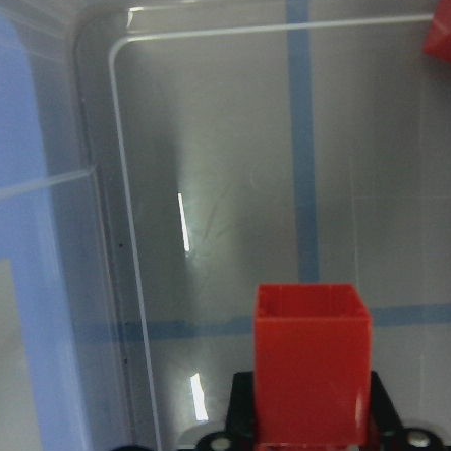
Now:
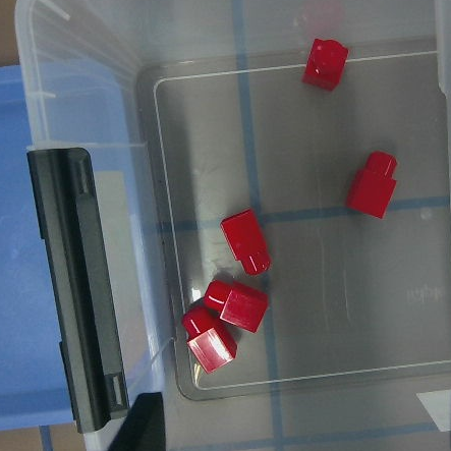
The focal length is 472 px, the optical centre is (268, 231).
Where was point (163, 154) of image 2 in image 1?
[128, 192]
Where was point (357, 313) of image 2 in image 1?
out of view
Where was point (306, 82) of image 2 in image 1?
[434, 55]
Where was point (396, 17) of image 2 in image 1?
out of view
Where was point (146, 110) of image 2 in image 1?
[93, 101]
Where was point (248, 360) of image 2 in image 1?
out of view
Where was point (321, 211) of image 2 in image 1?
[437, 313]
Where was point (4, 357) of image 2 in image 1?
out of view
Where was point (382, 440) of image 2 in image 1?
out of view
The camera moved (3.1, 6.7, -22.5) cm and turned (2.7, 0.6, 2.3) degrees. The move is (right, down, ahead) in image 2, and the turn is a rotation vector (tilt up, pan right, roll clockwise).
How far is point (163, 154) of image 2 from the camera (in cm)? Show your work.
In image 1: (128, 192)
Lens distortion: small
With the camera's turn undone = (128, 192) rotated by (-2.7, -0.6, -2.3) degrees = (122, 220)
Shift in y = 220 - 154 = 66 px
Pixels from centre = 220 - 231 = -11 px
Depth = (focal length * move down - pixels from centre * move ahead) / shift = (472 * 6.7 - (-11) * (-22.5)) / 66 = (3162.4 - 247.5) / 66 = 2914.9 / 66 = 44.2 cm
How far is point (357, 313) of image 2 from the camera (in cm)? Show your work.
In image 1: out of view, so can't triangulate
Depth: about 47.1 cm
